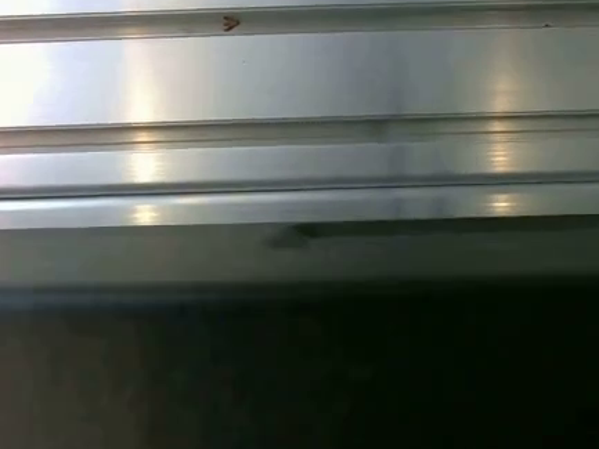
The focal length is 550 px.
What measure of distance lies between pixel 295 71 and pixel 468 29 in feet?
0.214

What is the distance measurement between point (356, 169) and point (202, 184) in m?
0.059

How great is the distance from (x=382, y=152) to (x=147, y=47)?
96mm

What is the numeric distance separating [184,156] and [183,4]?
5.5cm

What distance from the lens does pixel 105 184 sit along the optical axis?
0.686 ft

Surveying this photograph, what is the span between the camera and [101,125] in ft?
0.673

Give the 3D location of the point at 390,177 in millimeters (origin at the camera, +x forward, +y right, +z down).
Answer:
(209, 35, -18)

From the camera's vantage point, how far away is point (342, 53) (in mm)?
202

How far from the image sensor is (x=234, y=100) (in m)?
0.203

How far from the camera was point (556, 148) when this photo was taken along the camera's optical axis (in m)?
0.209

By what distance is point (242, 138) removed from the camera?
0.208 m

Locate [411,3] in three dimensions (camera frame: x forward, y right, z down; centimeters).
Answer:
(19.8, 4.1, -8.0)

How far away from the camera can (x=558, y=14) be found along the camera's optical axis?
199mm

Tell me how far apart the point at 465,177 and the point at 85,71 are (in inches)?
5.84

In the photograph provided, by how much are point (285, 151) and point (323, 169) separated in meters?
0.016

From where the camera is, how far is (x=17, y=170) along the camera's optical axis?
20.8cm

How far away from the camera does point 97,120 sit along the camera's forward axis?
0.203 meters

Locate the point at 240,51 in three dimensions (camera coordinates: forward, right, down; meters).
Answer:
(0.202, -0.022, -0.064)
